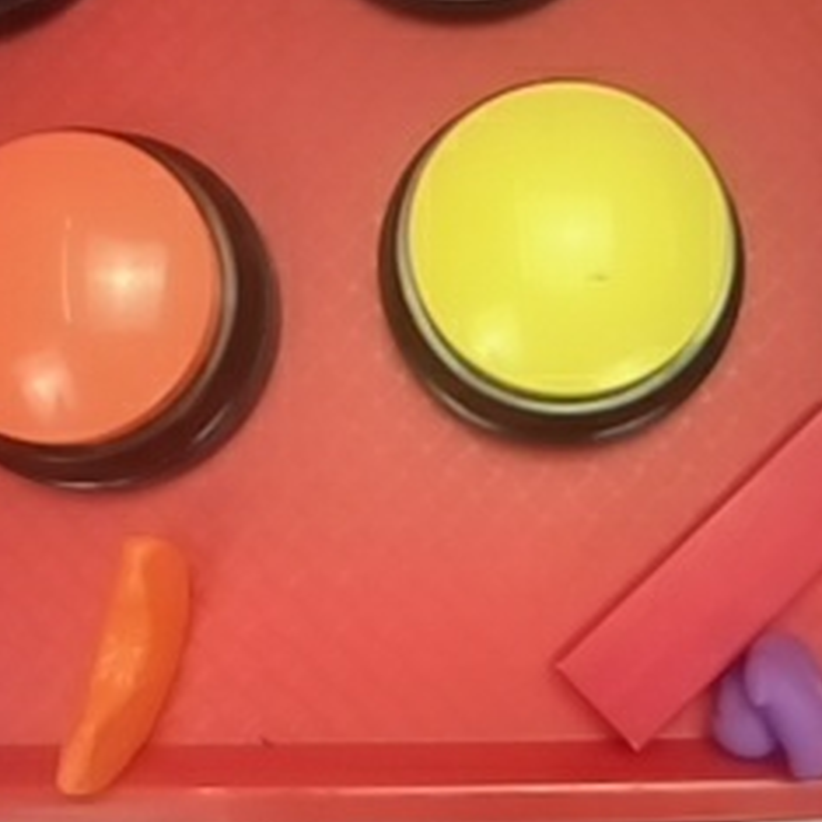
Edge to edge, the yellow button spans 3 inches.
